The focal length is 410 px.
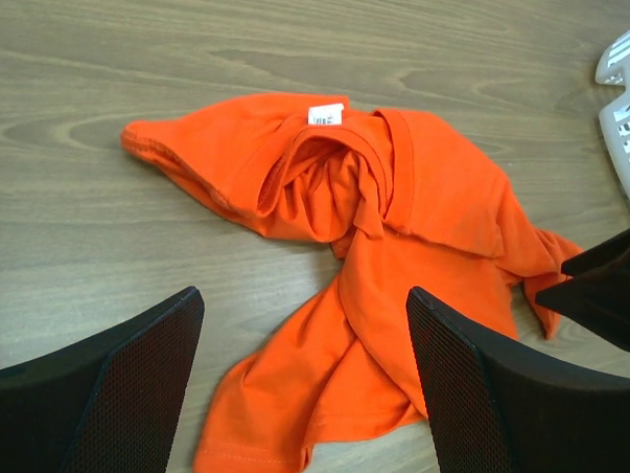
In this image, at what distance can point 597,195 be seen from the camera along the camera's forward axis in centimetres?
50.3

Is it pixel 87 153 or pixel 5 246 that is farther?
pixel 87 153

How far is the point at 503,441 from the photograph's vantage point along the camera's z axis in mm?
72

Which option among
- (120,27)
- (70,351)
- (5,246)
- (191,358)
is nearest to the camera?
(70,351)

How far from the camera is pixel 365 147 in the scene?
11.52 inches

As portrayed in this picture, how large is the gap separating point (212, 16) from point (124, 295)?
0.788 ft

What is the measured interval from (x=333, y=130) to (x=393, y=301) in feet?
0.442

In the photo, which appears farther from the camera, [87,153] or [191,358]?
[87,153]

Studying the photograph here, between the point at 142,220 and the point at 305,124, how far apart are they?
0.140 meters

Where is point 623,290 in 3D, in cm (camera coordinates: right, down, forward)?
(21.3, 3.7, 27.7)

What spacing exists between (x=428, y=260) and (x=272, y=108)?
0.181 m

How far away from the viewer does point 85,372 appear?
3.00 inches

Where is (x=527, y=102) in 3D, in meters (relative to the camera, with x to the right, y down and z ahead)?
(0.258, -0.163, 0.494)

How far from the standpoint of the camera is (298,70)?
366 millimetres

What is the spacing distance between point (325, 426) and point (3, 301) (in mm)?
213

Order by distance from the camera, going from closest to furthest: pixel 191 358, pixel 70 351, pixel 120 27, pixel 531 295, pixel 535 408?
pixel 535 408
pixel 70 351
pixel 191 358
pixel 120 27
pixel 531 295

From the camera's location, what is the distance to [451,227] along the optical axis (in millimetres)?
340

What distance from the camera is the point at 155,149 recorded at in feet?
0.880

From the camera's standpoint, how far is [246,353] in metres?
0.284

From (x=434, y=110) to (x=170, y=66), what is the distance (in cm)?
25.7

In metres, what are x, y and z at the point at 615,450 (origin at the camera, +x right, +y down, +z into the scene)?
(0.037, 0.026, 0.049)

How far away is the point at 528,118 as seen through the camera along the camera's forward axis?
1.596 feet

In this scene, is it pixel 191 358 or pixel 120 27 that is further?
pixel 120 27
